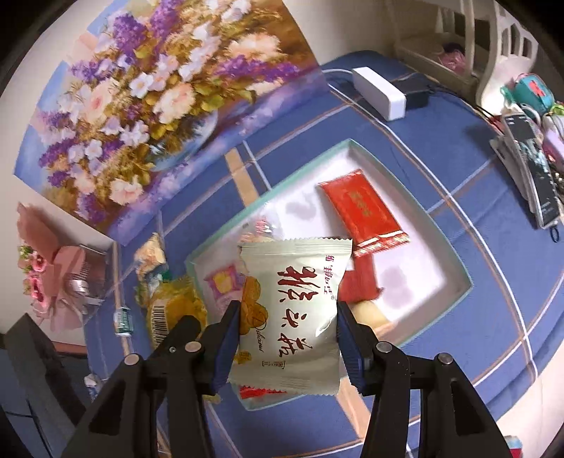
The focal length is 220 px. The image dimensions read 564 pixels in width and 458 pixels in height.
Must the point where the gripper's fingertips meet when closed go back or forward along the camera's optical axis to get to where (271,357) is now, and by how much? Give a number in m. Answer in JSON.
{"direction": "back", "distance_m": 0.028}

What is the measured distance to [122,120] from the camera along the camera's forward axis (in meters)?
0.236

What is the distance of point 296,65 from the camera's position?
0.269 meters

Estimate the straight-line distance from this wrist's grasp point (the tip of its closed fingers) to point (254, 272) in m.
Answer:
0.033

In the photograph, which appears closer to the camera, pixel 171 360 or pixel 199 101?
pixel 171 360

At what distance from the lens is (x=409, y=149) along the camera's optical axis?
0.240 m

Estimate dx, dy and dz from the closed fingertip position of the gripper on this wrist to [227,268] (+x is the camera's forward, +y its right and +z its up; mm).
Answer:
(136, -74, 10)

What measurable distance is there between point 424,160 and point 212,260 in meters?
0.333

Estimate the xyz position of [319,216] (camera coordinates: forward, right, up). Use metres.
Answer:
(0.266, 0.043, 0.039)

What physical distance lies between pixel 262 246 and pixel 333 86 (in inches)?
15.11

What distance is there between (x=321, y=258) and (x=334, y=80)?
40.2 centimetres

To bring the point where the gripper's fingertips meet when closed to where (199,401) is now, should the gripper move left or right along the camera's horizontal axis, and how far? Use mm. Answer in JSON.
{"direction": "left", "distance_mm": 28}

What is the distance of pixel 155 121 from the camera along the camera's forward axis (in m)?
0.268

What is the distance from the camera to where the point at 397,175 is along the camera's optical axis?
0.240 meters

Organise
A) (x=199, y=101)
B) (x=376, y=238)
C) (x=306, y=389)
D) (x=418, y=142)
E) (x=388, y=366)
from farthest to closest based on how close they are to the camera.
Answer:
1. (x=199, y=101)
2. (x=418, y=142)
3. (x=376, y=238)
4. (x=306, y=389)
5. (x=388, y=366)

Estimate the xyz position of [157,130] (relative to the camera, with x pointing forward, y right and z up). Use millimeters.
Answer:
(282, -219, 200)

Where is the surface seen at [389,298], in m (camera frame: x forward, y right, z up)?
(0.210, 0.112, -0.055)

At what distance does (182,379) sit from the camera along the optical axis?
0.056 m

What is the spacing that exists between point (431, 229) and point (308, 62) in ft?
1.072

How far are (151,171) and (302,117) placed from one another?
0.297m

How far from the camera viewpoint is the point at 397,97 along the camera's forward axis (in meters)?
0.217

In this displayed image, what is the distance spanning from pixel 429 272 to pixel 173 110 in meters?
0.429

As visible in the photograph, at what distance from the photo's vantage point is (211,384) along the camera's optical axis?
6.2cm

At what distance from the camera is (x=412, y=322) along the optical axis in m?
0.193

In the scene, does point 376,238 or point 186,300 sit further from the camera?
point 376,238

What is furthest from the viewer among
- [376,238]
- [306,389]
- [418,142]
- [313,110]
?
[313,110]

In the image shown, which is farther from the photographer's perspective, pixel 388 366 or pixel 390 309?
pixel 390 309
